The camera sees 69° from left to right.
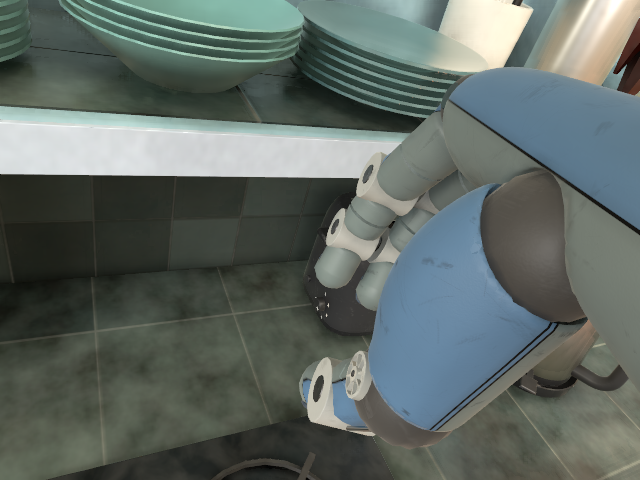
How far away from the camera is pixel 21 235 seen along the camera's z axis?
641 millimetres

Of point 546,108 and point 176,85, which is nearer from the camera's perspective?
point 546,108

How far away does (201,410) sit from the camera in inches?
23.71

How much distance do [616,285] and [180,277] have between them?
2.475 feet

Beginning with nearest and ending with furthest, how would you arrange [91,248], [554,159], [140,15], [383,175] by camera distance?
[554,159], [383,175], [140,15], [91,248]

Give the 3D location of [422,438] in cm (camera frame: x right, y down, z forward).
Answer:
(3.3, 6.4, 15.0)

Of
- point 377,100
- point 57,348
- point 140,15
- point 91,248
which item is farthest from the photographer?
point 91,248

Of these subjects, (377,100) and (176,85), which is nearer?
(176,85)

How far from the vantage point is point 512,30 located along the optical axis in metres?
0.603

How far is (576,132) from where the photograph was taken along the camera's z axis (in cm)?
10.7

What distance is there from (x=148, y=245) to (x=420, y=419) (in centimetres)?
66.7

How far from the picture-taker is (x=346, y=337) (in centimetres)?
76.8

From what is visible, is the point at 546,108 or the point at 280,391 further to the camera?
the point at 280,391

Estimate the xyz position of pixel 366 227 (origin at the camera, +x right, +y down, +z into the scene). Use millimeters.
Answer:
(26, -7, 260)

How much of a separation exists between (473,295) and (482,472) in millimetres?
631

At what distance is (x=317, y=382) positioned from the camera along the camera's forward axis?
21.3 centimetres

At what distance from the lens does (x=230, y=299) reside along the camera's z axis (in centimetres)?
76.9

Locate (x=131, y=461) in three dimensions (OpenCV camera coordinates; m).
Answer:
(-0.213, 0.251, 0.525)

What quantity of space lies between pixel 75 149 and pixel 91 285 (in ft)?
1.429

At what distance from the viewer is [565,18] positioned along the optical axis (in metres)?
0.632

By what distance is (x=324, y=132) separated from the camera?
1.413 feet

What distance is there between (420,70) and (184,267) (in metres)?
0.506

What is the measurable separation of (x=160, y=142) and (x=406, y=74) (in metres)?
0.238
